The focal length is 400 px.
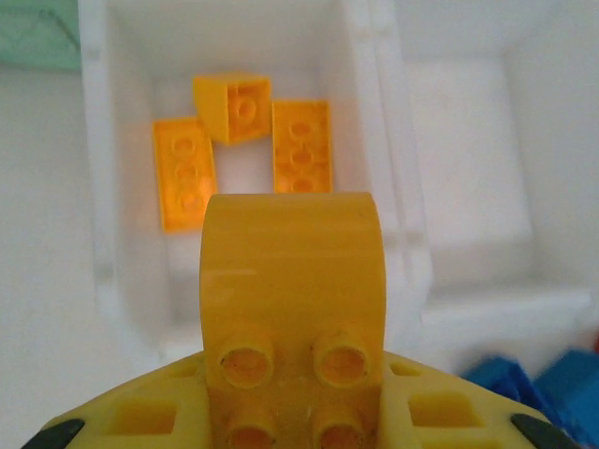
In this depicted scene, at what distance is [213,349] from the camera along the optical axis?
69 mm

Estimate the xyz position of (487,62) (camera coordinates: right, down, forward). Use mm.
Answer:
(119, -103, 256)

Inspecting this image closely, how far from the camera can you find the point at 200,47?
0.672 ft

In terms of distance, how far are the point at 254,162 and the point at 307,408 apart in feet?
0.59

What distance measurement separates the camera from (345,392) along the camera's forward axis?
7.2 cm

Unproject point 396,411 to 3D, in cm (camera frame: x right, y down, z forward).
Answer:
(1.6, 3.1, 6.6)

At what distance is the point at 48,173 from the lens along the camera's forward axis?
227 mm

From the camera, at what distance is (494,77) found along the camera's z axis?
0.26 meters

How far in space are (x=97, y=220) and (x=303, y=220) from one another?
0.11m

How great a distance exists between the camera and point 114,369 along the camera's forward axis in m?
0.22

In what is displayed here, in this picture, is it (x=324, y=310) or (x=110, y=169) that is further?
(x=110, y=169)

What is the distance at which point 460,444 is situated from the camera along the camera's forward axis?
0.190ft

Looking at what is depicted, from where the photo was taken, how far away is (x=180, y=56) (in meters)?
0.21

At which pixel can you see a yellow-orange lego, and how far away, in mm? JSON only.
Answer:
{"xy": [291, 288], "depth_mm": 68}

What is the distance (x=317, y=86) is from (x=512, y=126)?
0.410ft

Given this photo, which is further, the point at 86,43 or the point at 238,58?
the point at 238,58

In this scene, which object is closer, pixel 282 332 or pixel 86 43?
pixel 282 332

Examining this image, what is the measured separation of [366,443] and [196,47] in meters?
0.20
